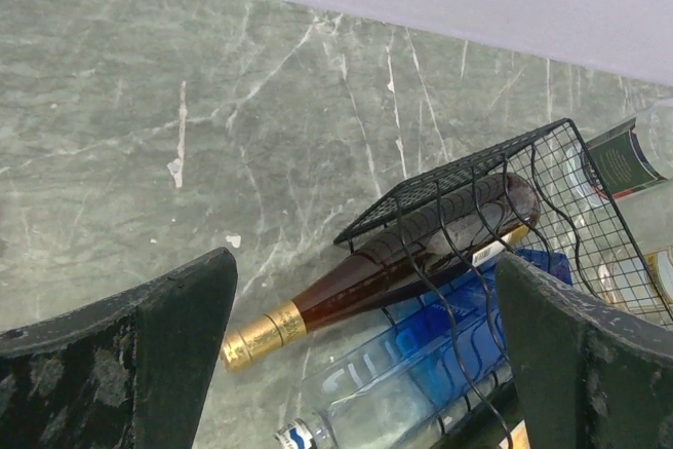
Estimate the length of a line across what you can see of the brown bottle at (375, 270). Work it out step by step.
True span ~ 5.6 cm
Endpoints: (363, 245), (392, 304)
Span in pixels = sqrt((392 - 363)**2 + (304 - 245)**2) = 66 px
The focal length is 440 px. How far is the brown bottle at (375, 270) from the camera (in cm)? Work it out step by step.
Depth = focal length * true span / span in pixels = 440 * 5.6 / 66 = 37.3 cm
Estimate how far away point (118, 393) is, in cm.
8.4
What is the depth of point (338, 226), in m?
0.43
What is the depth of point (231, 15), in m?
0.45
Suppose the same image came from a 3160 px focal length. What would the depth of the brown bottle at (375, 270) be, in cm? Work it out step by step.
Depth = focal length * true span / span in pixels = 3160 * 5.6 / 66 = 268.1 cm
